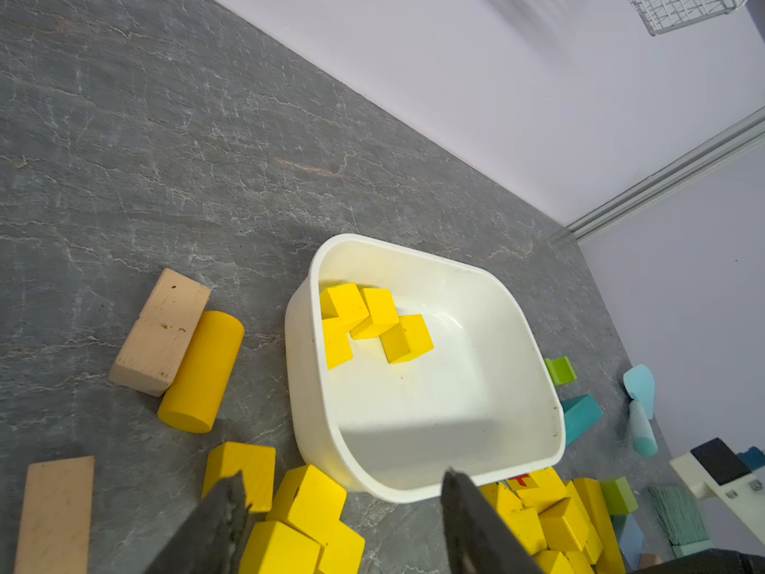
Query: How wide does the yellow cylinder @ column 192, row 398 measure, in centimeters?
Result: 2.7 cm
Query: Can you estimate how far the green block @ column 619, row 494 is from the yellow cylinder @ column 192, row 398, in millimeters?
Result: 451 mm
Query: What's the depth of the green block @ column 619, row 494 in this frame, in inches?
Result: 15.5 in
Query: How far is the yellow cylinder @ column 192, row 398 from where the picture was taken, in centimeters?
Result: 19.8 cm
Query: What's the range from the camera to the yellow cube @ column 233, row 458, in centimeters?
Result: 19.4 cm
